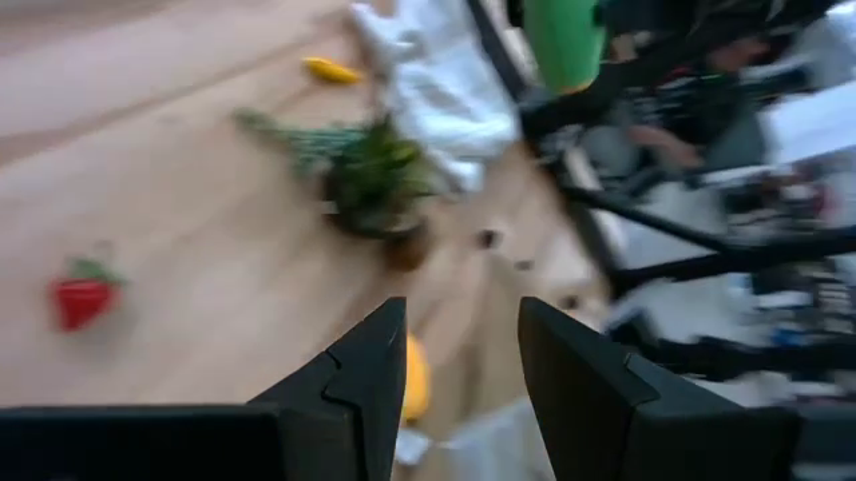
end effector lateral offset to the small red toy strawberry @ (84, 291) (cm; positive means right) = -21.3
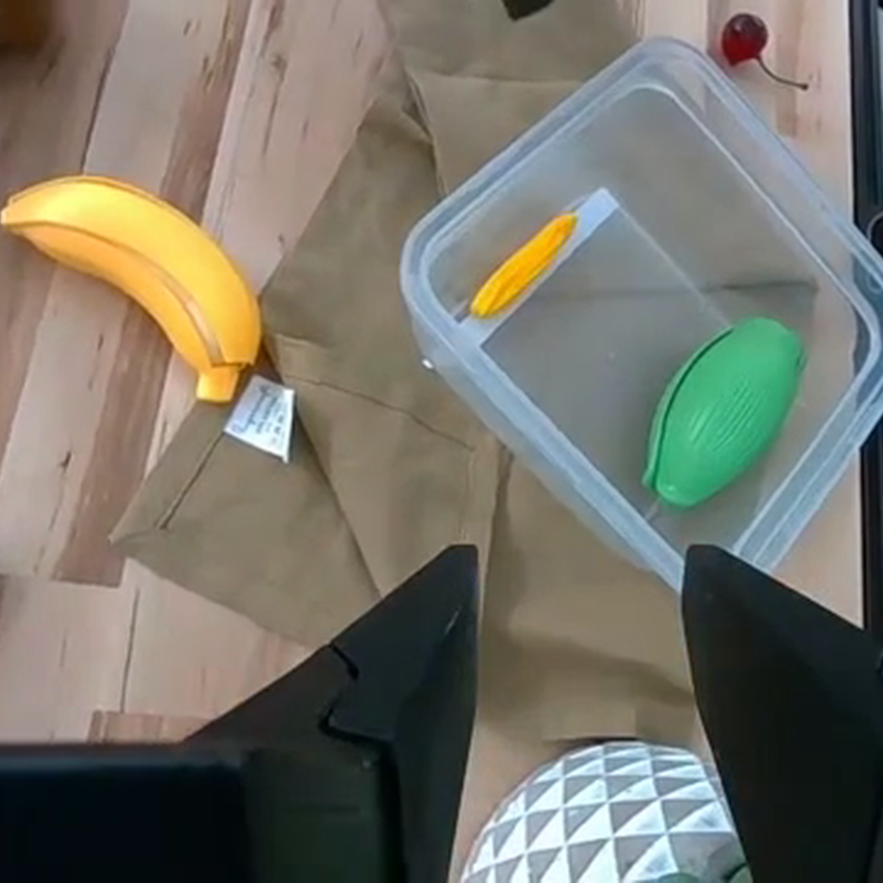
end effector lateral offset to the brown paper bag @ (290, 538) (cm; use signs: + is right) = -9.6
